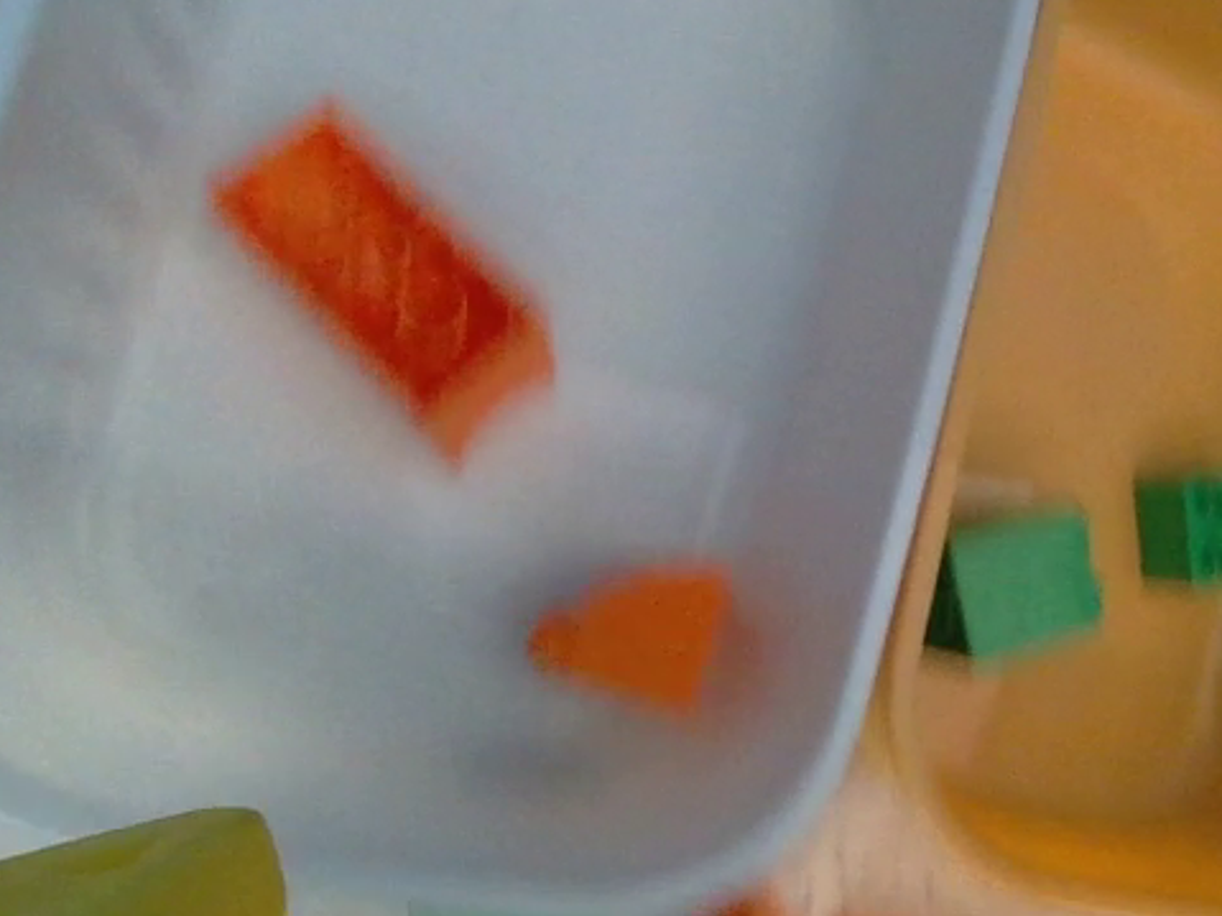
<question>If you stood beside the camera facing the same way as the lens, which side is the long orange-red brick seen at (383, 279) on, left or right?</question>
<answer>Left</answer>
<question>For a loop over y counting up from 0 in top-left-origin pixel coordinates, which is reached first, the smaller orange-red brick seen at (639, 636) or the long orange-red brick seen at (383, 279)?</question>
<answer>The long orange-red brick</answer>
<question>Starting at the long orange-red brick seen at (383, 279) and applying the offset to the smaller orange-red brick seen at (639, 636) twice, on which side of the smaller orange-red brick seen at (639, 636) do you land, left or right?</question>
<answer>Right</answer>
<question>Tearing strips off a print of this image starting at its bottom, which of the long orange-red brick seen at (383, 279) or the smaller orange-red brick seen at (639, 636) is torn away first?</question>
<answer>The smaller orange-red brick</answer>
